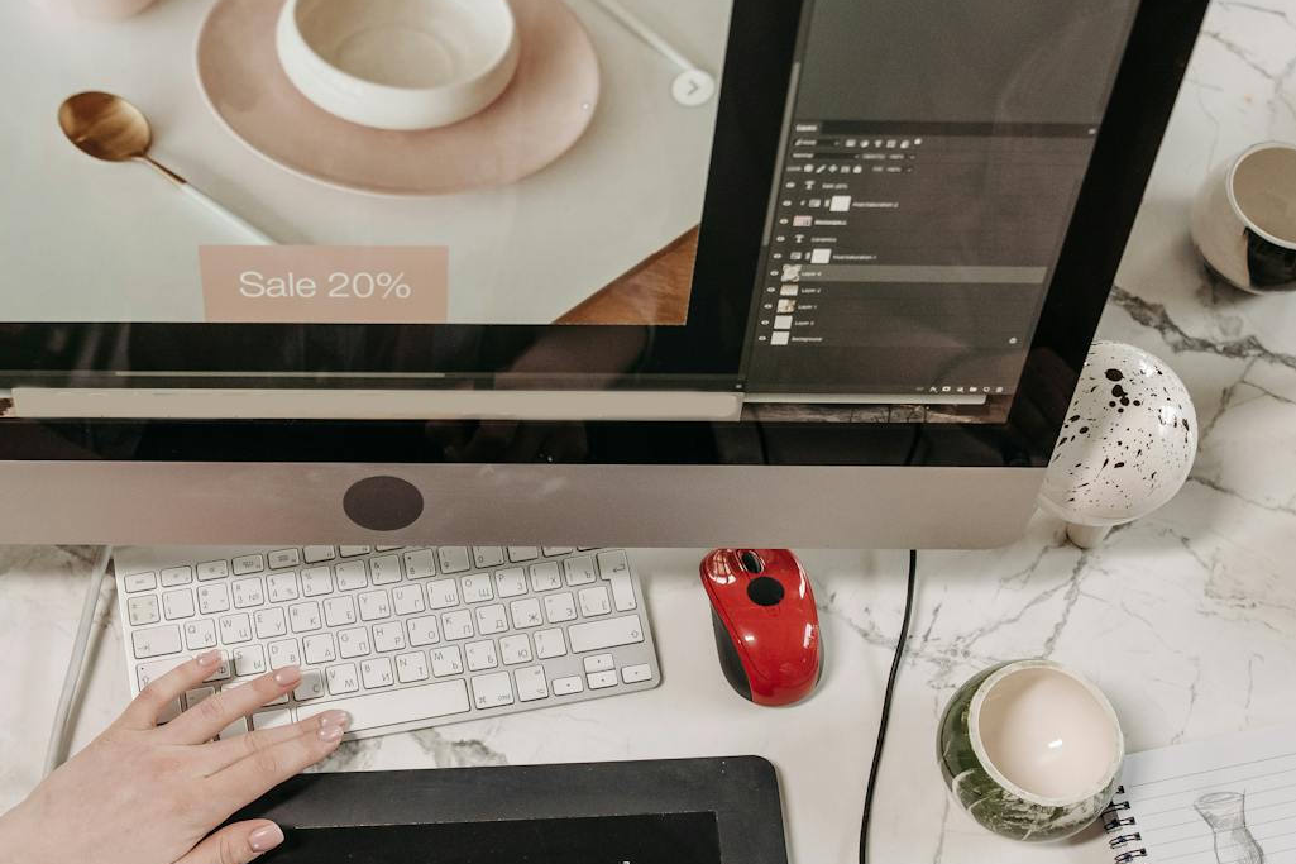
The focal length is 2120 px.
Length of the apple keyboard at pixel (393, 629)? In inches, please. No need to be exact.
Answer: It's 11 in long.
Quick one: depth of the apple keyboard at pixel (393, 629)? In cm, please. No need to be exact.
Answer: 109 cm or so.
